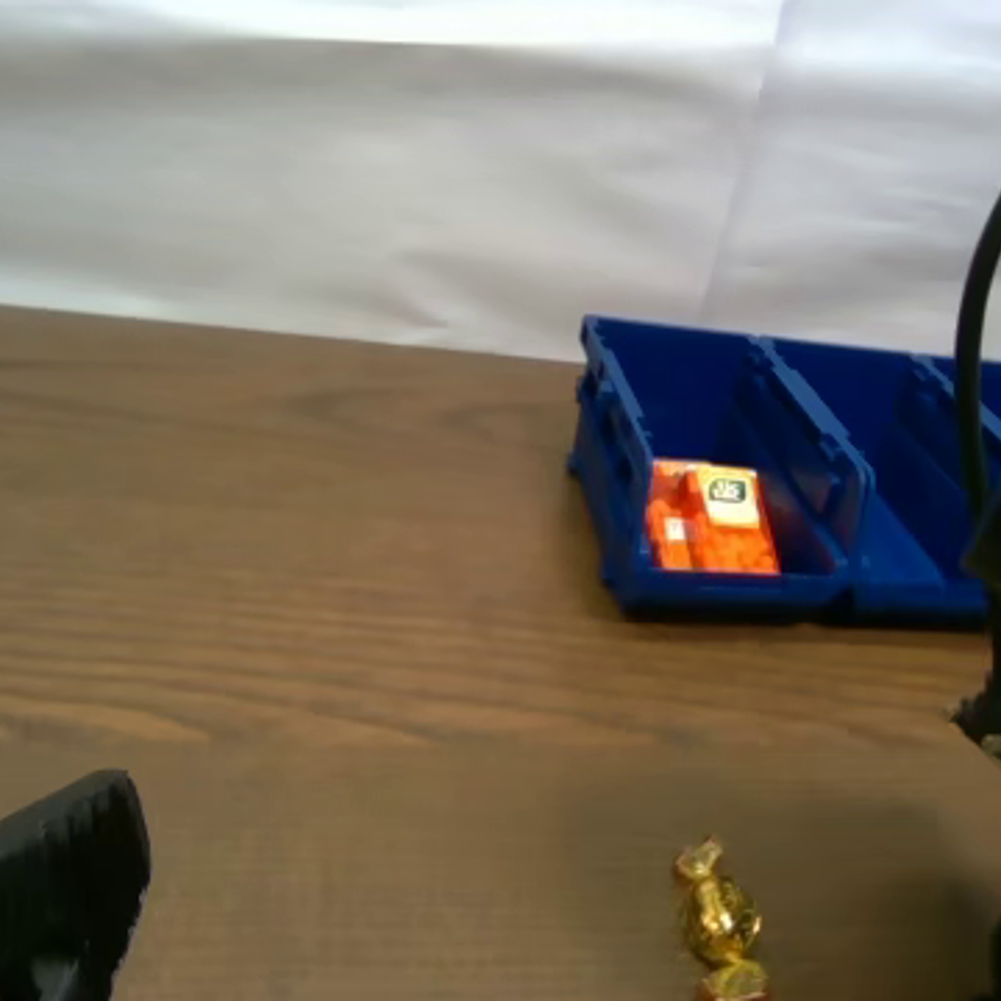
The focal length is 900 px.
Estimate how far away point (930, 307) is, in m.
0.632
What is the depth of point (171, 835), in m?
0.271
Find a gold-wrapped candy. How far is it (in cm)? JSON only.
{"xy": [721, 918], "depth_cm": 26.9}
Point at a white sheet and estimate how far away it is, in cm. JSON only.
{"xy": [248, 140], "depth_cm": 51.8}
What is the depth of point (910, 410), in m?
0.500
